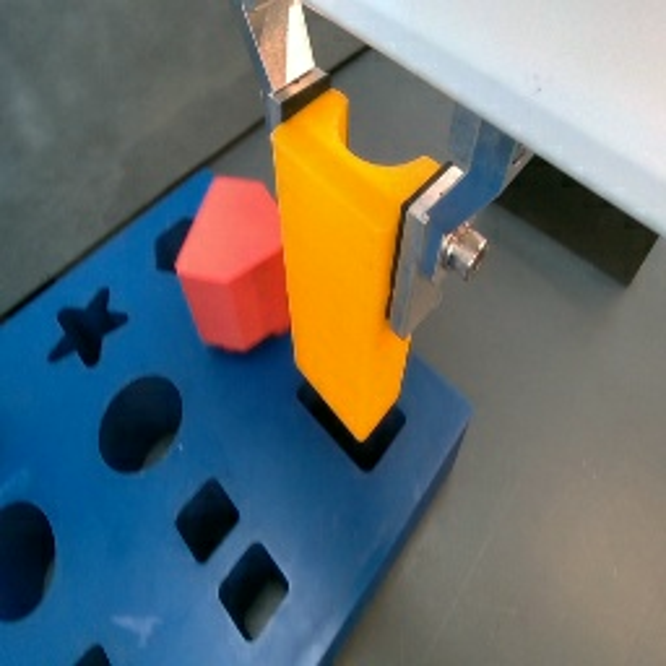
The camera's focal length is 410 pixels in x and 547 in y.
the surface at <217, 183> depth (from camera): 21.3 cm
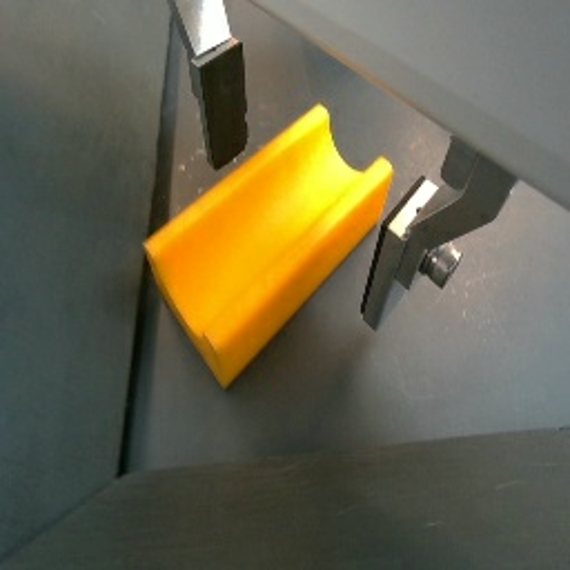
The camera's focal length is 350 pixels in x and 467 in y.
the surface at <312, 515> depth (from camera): 9.5 cm
